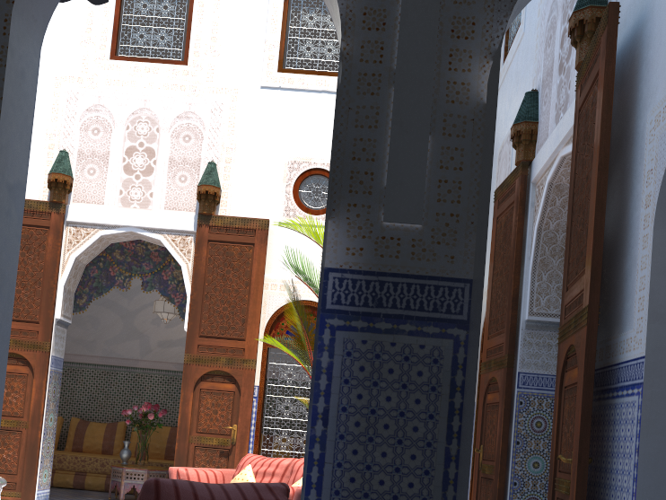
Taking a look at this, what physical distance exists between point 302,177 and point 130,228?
57.4 inches

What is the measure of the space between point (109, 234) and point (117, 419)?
278 cm

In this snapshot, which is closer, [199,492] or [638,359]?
[199,492]

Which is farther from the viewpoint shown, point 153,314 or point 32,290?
point 153,314

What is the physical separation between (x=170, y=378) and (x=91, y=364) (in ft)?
2.95

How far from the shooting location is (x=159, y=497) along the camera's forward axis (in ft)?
7.19

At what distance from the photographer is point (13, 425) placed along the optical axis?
607 cm

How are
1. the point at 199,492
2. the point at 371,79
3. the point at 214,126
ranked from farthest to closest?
the point at 214,126, the point at 199,492, the point at 371,79

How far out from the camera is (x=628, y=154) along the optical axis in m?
3.05

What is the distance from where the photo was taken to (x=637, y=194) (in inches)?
114

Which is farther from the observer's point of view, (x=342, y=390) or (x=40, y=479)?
(x=40, y=479)

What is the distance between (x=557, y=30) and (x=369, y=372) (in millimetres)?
3434

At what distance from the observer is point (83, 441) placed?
26.5ft

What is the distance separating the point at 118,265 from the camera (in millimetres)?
6709

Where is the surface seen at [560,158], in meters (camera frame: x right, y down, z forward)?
(1.16, -0.46, 4.17)

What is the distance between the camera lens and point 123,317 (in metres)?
8.67

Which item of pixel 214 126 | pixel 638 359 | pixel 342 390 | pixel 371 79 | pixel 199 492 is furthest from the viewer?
pixel 214 126

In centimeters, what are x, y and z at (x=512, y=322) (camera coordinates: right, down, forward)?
(103, 42, 451)

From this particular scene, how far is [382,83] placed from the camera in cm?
176

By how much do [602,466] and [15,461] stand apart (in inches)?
190

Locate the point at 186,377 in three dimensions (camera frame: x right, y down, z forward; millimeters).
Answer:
(-1163, 1000, 6148)

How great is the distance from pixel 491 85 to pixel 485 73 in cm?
8

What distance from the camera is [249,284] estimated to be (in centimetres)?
632
